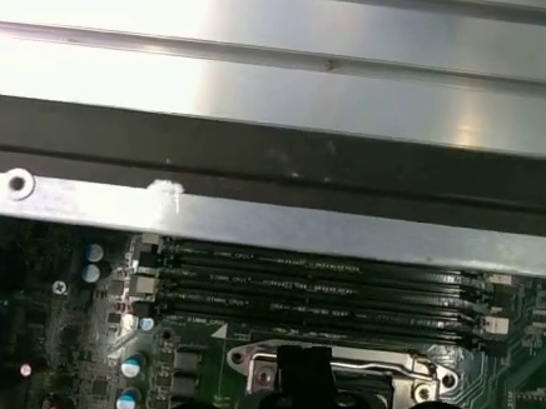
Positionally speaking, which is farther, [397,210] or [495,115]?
[495,115]

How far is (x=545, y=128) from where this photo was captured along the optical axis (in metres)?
0.252

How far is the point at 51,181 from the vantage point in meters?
0.077

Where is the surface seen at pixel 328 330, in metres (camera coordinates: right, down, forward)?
(0.025, 0.056, 0.222)

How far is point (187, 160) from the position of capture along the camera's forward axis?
0.076 metres

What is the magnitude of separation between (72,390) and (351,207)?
0.631 feet

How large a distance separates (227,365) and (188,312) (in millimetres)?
29

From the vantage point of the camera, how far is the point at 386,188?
77 mm

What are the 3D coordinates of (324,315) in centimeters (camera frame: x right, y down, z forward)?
(2.3, 4.9, 22.3)

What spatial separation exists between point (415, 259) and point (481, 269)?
0.011 m

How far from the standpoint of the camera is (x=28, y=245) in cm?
22.3

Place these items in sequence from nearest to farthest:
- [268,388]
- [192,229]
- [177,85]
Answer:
[192,229], [268,388], [177,85]

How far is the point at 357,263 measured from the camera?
0.733 feet

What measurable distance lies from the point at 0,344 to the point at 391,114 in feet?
0.692

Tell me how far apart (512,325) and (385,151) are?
185 mm

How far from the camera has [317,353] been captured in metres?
0.149

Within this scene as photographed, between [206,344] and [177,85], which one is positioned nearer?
[206,344]

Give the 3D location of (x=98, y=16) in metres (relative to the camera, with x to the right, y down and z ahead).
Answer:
(-0.091, -0.098, 0.253)

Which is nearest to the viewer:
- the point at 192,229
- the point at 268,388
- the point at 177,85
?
the point at 192,229

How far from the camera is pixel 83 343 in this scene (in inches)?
8.71

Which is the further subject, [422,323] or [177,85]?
[177,85]

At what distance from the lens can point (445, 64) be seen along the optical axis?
256 millimetres

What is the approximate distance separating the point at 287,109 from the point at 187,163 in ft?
0.593
